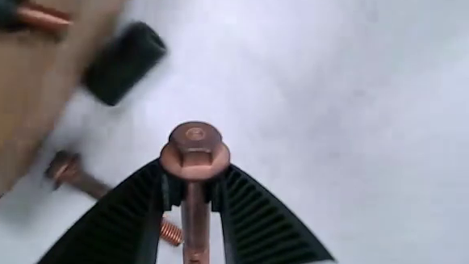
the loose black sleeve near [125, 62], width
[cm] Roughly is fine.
2 cm
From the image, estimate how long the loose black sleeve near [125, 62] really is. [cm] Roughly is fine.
4 cm
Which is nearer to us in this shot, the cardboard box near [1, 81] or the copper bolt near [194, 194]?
the copper bolt
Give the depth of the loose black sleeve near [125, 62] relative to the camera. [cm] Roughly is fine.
15 cm
